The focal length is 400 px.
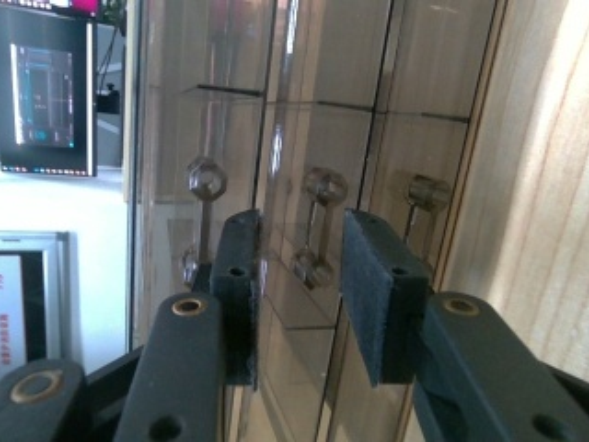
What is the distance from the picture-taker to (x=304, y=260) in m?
0.100

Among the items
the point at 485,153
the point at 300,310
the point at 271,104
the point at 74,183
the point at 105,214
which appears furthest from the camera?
the point at 74,183

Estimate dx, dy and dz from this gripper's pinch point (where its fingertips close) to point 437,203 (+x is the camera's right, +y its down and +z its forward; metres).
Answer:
(0.035, -0.011, -0.008)

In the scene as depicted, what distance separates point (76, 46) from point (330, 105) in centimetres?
199.9

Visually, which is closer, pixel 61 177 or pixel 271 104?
pixel 271 104

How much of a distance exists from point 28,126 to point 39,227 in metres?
0.584

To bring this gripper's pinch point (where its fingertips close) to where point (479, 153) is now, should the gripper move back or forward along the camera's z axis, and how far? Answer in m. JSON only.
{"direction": "forward", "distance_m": 0.021}

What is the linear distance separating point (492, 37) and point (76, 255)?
66.47 inches

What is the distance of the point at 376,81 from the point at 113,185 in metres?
1.822

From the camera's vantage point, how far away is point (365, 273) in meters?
0.085

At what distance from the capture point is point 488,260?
0.129 meters

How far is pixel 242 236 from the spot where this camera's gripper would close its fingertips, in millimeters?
30

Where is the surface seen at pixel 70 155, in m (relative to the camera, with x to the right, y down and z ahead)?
(-1.073, -0.314, 1.817)

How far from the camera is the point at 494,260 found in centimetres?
12.8

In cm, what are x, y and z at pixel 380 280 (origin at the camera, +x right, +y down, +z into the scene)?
(1.6, 1.1, 7.7)

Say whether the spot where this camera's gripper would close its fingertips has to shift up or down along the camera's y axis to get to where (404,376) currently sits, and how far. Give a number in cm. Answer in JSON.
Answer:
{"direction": "down", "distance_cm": 2.4}

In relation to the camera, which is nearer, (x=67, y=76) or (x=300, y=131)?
(x=300, y=131)

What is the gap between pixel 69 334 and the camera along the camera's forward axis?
1.634 metres

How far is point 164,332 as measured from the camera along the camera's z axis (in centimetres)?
6.1

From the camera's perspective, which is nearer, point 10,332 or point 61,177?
point 10,332

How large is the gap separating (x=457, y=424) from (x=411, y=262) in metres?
0.028

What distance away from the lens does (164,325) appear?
0.204 feet

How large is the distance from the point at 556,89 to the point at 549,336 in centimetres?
6.6

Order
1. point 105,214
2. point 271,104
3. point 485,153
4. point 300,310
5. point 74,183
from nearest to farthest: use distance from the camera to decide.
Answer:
point 271,104 < point 300,310 < point 485,153 < point 105,214 < point 74,183

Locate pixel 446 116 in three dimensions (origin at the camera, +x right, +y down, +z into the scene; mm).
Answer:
(39, -27, 107)

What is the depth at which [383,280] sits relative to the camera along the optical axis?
0.075 meters

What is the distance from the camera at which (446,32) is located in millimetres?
100
